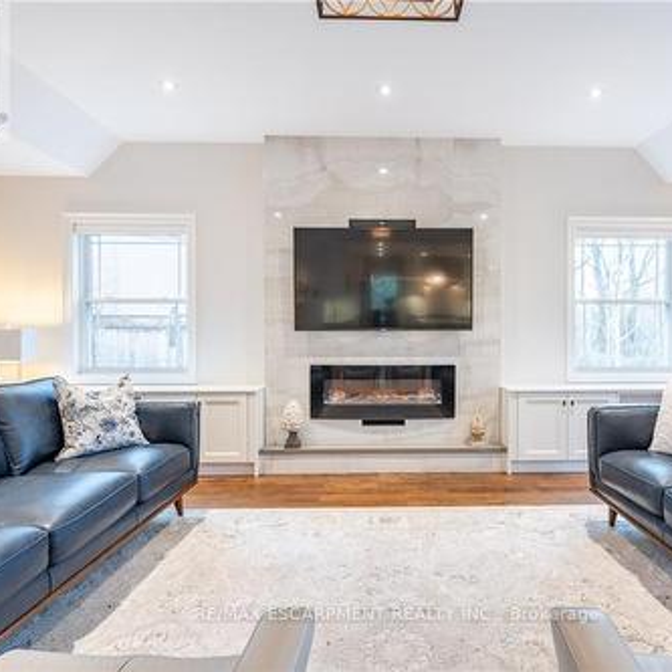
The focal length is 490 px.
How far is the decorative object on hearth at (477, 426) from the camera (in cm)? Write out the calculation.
Edges: (479, 409), (477, 444)
Physical size ≈ 30.0 cm
Size in the image = √((479 − 477)² + (444 − 409)²) = 35 px
Distance from the camera = focal length × physical size ÷ size in the image = 490 × 30.0 ÷ 35 = 420.0 cm
